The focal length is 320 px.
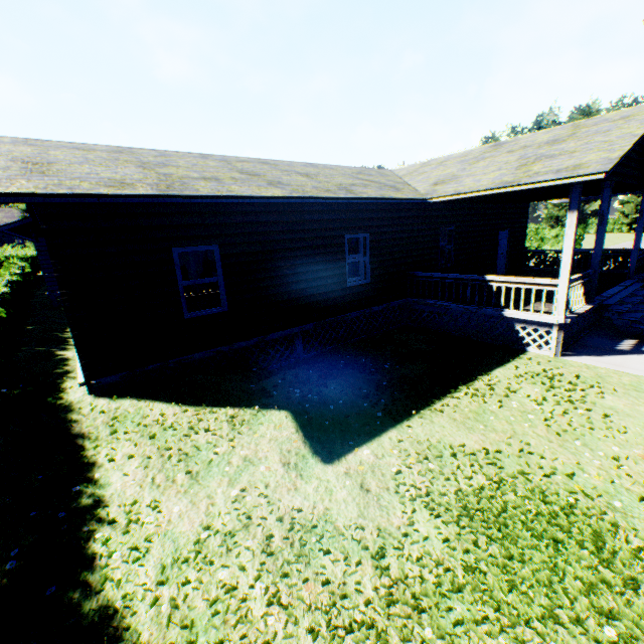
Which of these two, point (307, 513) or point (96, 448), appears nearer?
point (307, 513)

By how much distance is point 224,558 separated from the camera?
3725 millimetres

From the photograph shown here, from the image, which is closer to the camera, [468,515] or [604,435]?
[468,515]

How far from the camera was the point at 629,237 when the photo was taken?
158ft

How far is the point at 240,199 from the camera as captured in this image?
6.53 m

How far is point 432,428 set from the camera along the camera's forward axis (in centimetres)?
592

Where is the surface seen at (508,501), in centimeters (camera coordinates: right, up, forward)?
(247, -238, 427)

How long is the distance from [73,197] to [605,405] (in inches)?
399

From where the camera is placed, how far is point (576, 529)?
12.6 ft

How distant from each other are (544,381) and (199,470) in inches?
294

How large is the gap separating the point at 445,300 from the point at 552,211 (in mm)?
73654

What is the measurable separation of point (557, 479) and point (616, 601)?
5.63 feet

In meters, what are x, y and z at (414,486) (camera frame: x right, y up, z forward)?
(1.33, -2.37, 4.64)

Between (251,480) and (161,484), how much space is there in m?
1.30

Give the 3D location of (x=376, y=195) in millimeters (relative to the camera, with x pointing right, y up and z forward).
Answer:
(1513, 3484, 8883)

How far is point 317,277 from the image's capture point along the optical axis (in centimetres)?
952

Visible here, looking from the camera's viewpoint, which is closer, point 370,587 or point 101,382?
point 370,587

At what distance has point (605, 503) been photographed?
4172 millimetres

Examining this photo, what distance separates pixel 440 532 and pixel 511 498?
1.16 metres

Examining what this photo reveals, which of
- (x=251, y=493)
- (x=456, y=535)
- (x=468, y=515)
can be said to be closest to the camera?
(x=456, y=535)

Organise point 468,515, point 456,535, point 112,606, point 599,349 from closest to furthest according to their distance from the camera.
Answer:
point 112,606
point 456,535
point 468,515
point 599,349

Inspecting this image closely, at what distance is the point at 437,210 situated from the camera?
12.5 metres

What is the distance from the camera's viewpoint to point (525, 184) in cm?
785
